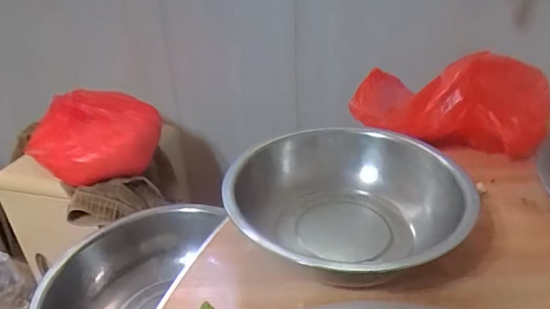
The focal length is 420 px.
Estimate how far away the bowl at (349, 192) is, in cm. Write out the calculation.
Opposite edges: (221, 197), (479, 197)
True span: about 30.6 cm
Span in pixels = 479 - 221 = 258 px
Distance from the camera = focal length * true span / span in pixels = 420 * 30.6 / 258 = 49.8 cm
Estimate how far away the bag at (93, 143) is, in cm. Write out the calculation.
Opposite edges: (29, 138), (160, 137)
True span: about 26.9 cm
Span in pixels = sqrt((160 - 29)^2 + (138 - 137)^2) = 131 px
Distance from the camera = focal length * true span / span in pixels = 420 * 26.9 / 131 = 86.2 cm
